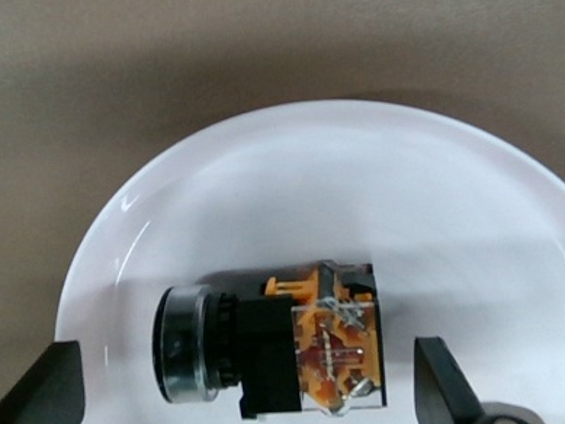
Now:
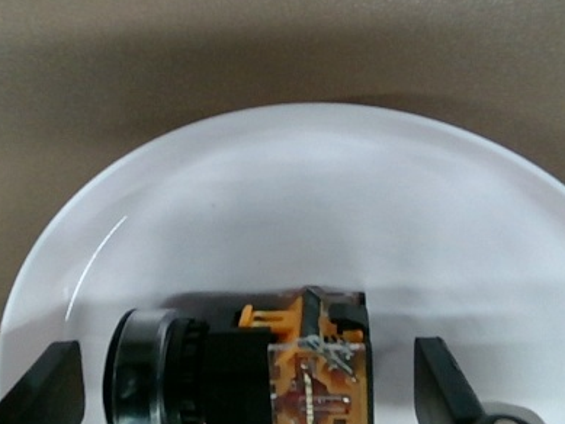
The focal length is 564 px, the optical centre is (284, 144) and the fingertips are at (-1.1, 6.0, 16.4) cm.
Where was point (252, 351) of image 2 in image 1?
[278, 314]
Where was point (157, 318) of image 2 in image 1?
[194, 293]
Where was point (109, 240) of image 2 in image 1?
[147, 229]
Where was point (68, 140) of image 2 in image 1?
[109, 143]
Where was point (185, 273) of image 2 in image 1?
[215, 253]
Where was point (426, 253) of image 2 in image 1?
[424, 227]
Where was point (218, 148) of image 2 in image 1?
[238, 145]
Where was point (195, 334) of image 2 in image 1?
[227, 304]
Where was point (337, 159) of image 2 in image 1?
[342, 148]
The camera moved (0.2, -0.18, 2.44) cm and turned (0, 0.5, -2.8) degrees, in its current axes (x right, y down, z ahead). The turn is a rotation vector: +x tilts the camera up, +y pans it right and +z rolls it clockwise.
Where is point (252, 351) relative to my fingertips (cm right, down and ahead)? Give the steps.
Same point in image 1: (278, 314)
Lens distortion: small
Without the rotation = (278, 314) rotated by (0, -0.5, 2.8) degrees = (265, 313)
Parallax in y = 313 − 351 = -38 px
Pixels from centre = 313 − 144 = 169 px
Depth = (focal length × move down − pixels from centre × move ahead) ÷ parallax = (564 × (-0.18) − 169 × 2.44) ÷ (-38) = (-101.52 − 412.36) ÷ (-38) = -513.88 ÷ (-38) = 13.5 cm
Right of the camera = (x − centre x) × depth ÷ focal length = (252 − 284) × 13.5 ÷ 564 = -0.8 cm
Down from the camera = (y − centre y) × depth ÷ focal length = (351 − 144) × 13.5 ÷ 564 = 5.0 cm
Offset = (right, down, depth) − fingertips = (-0.8, 5.0, 13.5) − (-1.1, 6.0, 16.4) = (0.3, -1.0, -2.9) cm
Would the fingertips close on that exact spot? maybe
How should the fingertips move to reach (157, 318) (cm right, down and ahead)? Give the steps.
Same point in image 1: (194, 293)
Lens distortion: small
Without the rotation = (194, 293) rotated by (0, -0.5, 2.8) degrees = (182, 289)
Parallax in y = 289 − 318 = -29 px
Pixels from centre = 289 − 144 = 145 px
Depth = (focal length × move down − pixels from centre × move ahead) ÷ parallax = (564 × (-0.18) − 145 × 2.44) ÷ (-29) = (-101.52 − 353.8) ÷ (-29) = -455.32 ÷ (-29) = 15.7 cm
Right of the camera = (x − centre x) × depth ÷ focal length = (157 − 284) × 15.7 ÷ 564 = -3.5 cm
Down from the camera = (y − centre y) × depth ÷ focal length = (318 − 144) × 15.7 ÷ 564 = 4.8 cm
Offset = (right, down, depth) − fingertips = (-3.5, 4.8, 15.7) − (-1.1, 6.0, 16.4) = (-2.4, -1.2, -0.7) cm
Would the fingertips close on that exact spot? maybe
